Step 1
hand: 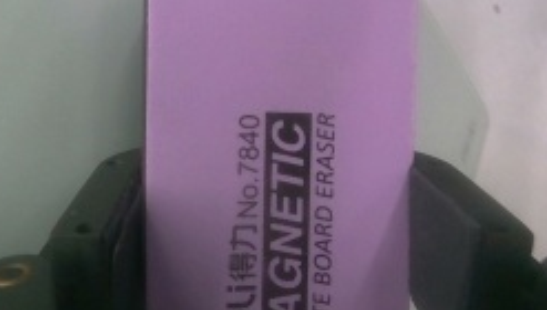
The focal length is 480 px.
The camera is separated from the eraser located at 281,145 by 8 cm.
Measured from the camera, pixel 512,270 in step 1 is 7 cm away.
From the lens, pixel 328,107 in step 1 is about 8 cm away.
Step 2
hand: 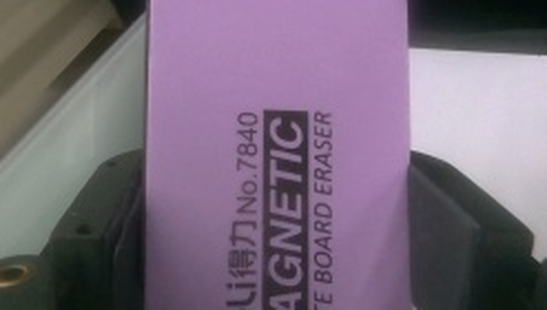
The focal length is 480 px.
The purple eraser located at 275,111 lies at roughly 8 cm from the camera.
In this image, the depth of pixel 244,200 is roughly 8 cm.
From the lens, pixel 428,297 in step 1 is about 8 cm away.
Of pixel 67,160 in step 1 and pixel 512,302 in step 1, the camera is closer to pixel 512,302 in step 1.
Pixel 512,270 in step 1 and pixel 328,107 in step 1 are 4 cm apart.
